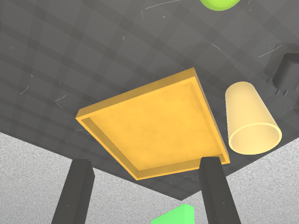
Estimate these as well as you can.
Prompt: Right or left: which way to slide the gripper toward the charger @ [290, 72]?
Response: right

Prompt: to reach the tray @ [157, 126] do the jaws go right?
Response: yes

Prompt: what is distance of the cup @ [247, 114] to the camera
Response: 309 millimeters

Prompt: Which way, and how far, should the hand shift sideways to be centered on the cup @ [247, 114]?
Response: right by 142 millimeters

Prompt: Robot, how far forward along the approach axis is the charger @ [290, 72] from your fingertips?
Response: 198 millimeters

